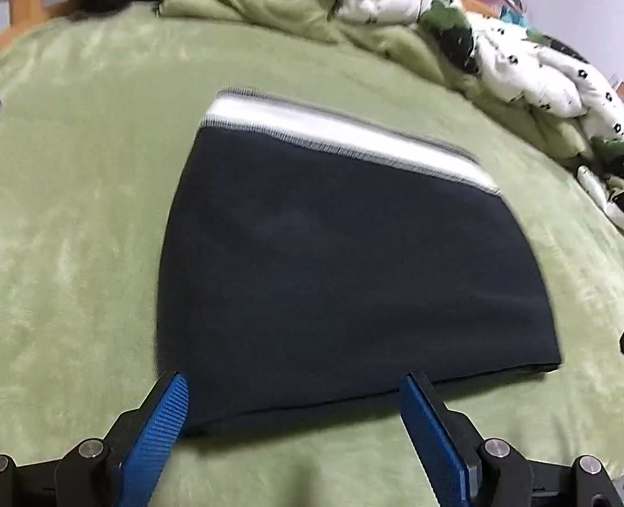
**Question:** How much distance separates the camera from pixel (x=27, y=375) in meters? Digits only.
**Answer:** 0.15

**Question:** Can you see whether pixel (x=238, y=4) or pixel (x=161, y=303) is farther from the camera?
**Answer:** pixel (x=238, y=4)

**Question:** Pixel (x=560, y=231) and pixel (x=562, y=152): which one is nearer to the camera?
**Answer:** pixel (x=560, y=231)

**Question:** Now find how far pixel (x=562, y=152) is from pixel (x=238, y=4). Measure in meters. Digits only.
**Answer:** 0.85

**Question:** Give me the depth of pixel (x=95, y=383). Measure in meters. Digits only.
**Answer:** 0.17

